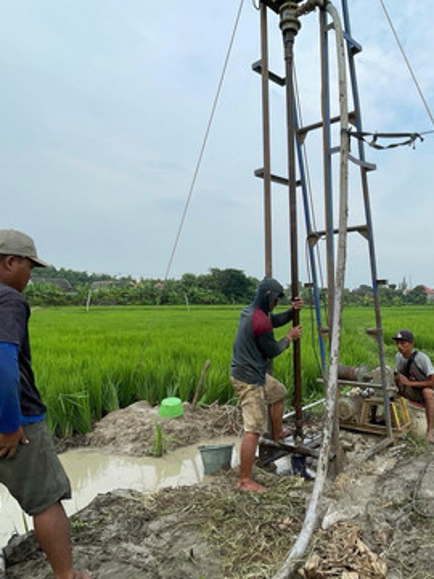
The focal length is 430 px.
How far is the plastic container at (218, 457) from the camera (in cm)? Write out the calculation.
Opposite edges: (198, 453), (232, 453)
Physical size ≈ 27.3 cm
Size in the image = 232 - 198 = 34 px
Depth = focal length × physical size / size in the image = 430 × 27.3 / 34 = 345.3 cm
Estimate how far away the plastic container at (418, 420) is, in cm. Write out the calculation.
Opposite edges: (416, 404), (419, 438)
Physical size ≈ 32.3 cm
Size in the image = √((419 - 416)² + (438 - 404)²) = 34 px
Depth = focal length × physical size / size in the image = 430 × 32.3 / 34 = 408.5 cm
